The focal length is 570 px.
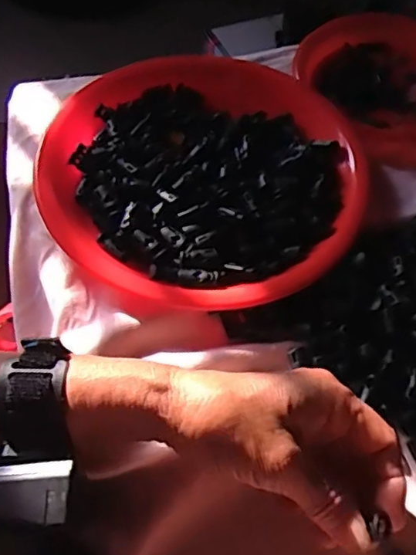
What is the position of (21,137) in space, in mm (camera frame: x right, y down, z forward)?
(-158, -120, 482)

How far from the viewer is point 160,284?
1.286ft

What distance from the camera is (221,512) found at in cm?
32.6

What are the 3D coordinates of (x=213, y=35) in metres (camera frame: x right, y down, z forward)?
(0.008, -0.344, 0.792)

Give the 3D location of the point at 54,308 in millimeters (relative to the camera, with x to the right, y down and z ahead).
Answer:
(-107, 21, 403)

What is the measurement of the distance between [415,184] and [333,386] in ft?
0.80

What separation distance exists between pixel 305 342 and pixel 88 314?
0.15 m

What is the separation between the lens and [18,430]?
30.5cm

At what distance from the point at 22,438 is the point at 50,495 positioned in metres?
0.04

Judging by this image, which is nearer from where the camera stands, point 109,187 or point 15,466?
point 15,466

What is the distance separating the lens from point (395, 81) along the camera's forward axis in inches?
21.06

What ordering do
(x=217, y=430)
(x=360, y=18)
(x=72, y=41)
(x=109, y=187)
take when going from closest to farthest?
(x=217, y=430)
(x=109, y=187)
(x=360, y=18)
(x=72, y=41)

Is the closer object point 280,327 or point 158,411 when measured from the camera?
point 158,411

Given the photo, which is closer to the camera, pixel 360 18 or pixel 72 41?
pixel 360 18

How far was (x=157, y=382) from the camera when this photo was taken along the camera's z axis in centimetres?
29.7

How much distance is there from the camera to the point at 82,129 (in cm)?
46.6

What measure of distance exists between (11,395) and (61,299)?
113 mm

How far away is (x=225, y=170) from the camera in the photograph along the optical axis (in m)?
0.46

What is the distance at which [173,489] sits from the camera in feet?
1.07

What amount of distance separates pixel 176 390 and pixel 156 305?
10.3 cm

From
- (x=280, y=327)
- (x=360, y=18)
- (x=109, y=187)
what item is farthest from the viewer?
(x=360, y=18)

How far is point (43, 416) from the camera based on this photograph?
304 mm

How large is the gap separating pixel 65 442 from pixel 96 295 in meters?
0.12
